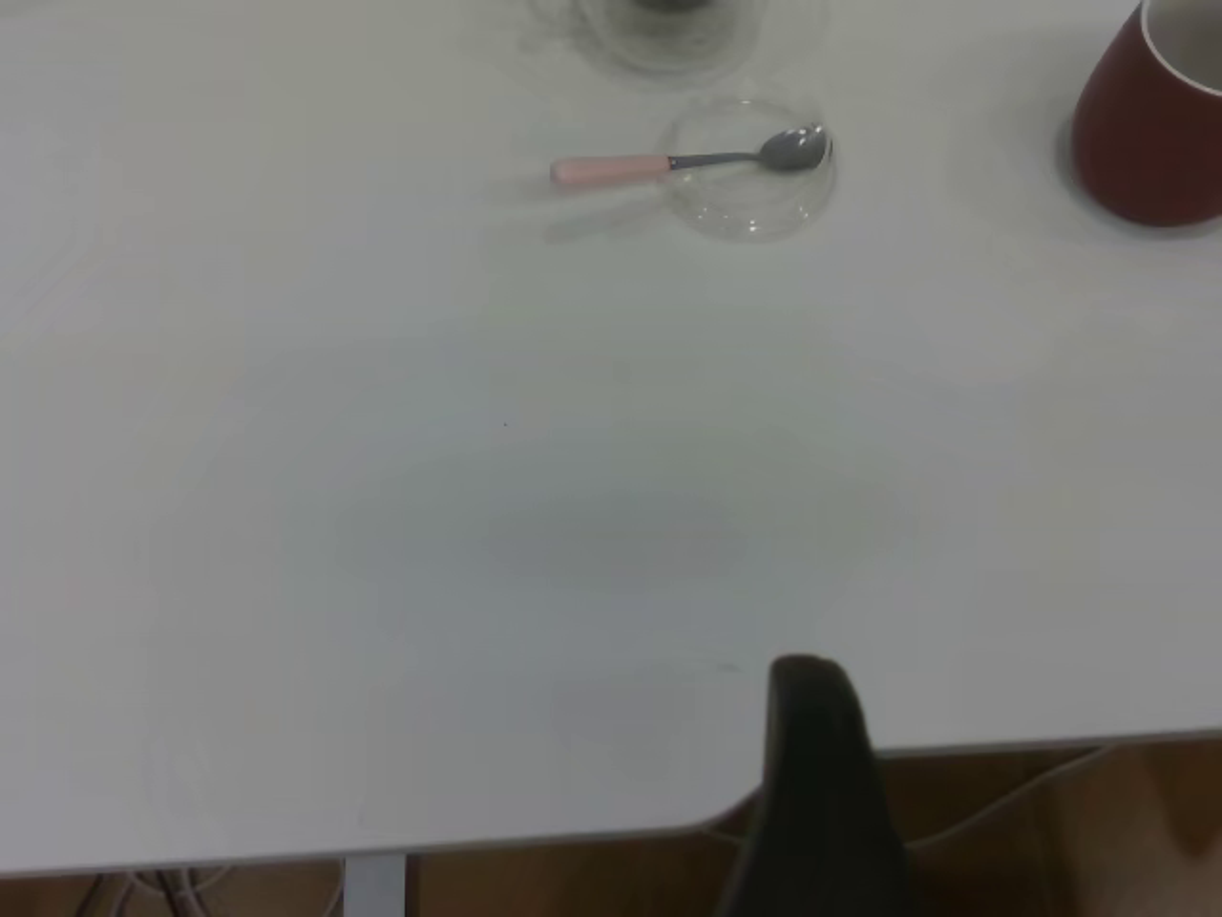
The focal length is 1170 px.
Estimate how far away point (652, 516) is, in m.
0.491
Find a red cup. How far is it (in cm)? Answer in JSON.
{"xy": [1148, 123], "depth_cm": 50.5}
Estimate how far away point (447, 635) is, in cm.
46.9
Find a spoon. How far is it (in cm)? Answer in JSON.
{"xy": [799, 148], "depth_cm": 56.7}
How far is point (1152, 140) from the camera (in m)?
0.509
